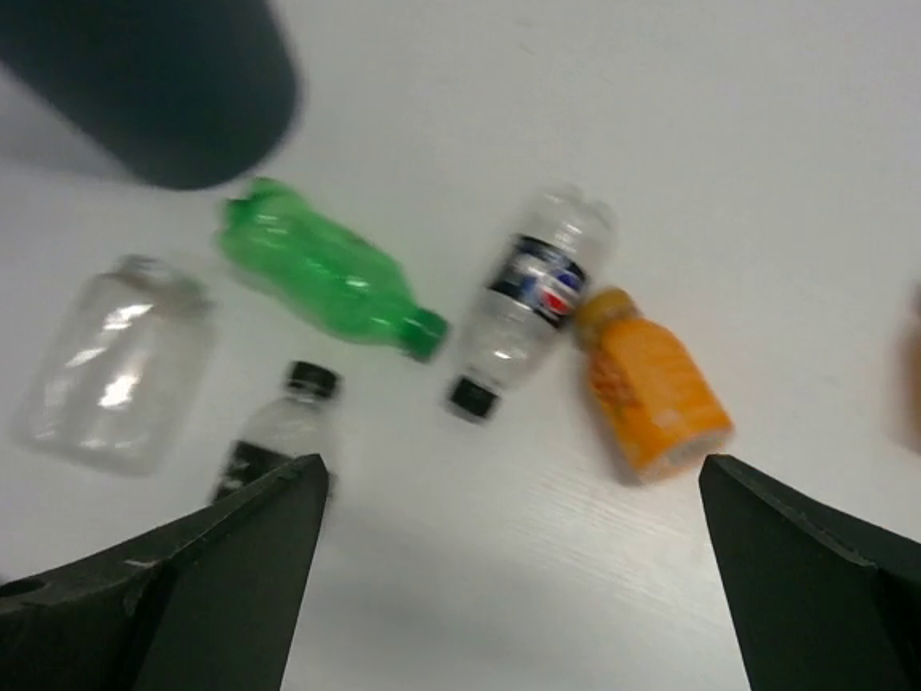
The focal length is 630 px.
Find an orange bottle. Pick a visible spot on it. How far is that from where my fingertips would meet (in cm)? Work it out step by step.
Where the fingertips would meet: at (511, 468), depth ≈ 14.9 cm
Orange bottle: at (665, 416), depth ≈ 34.1 cm
Ahead = object depth - fingertip depth = 34.1 - 14.9 = 19.2 cm
Right of the fingertips ≈ 8.1 cm
Down from the fingertips ≈ 0.3 cm
Distance = sqrt(ahead^2 + right^2 + down^2) = sqrt(19.2^2 + 8.1^2 + 0.3^2) = 20.8 cm
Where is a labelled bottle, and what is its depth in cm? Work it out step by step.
Position in the image: (563, 240)
Edges: (461, 413), (586, 200)
Span in pixels = sqrt((586 - 461)^2 + (413 - 200)^2) = 247 px
Physical span ≈ 15.6 cm
Depth = focal length * physical span / span in pixels = 630 * 15.6 / 247 = 39.8 cm
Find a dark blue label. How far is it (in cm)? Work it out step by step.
Position in the image: (538, 275)
Edges: (506, 259), (578, 300)
Span in pixels = sqrt((578 - 506)^2 + (300 - 259)^2) = 83 px
Physical span ≈ 5.2 cm
Depth = focal length * physical span / span in pixels = 630 * 5.2 / 83 = 39.5 cm
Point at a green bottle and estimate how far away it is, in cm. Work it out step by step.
Position in the image: (322, 267)
Edges: (227, 202), (437, 348)
Span in pixels = sqrt((437 - 227)^2 + (348 - 202)^2) = 256 px
Physical span ≈ 16.3 cm
Depth = focal length * physical span / span in pixels = 630 * 16.3 / 256 = 40.1 cm
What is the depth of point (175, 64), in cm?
36.2
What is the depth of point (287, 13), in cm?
51.3
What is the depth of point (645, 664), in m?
0.369
